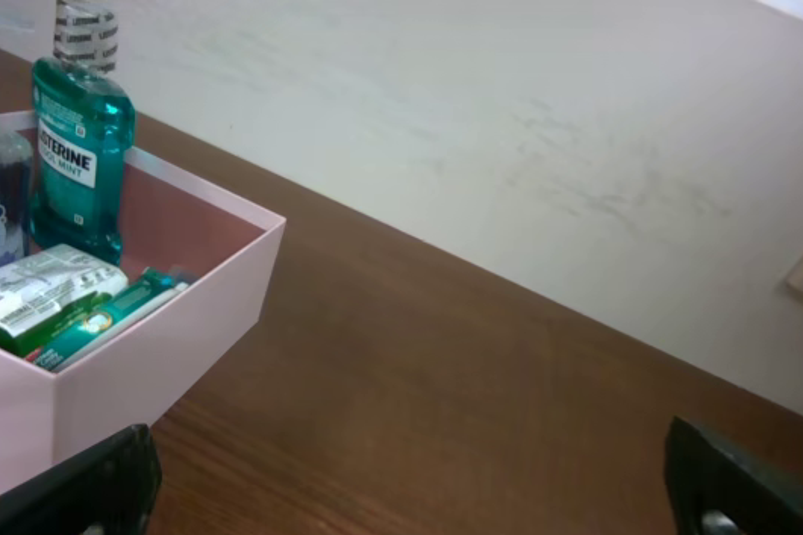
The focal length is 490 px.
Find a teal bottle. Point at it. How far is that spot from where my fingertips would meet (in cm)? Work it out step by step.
Where the fingertips would meet: at (392, 452), depth ≈ 9.5 cm
Teal bottle: at (84, 106), depth ≈ 29.5 cm
Forward = object depth − fingertip depth = 29.5 − 9.5 = 20.0 cm
Right of the fingertips ≈ -18.7 cm
Down from the fingertips ≈ -13.4 cm
Straight-line distance = √(forward² + right² + down²) = √(20.0² + (-18.7)² + (-13.4)²) = 30.5 cm
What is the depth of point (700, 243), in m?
0.56
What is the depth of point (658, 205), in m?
0.55
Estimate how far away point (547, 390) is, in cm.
45.2
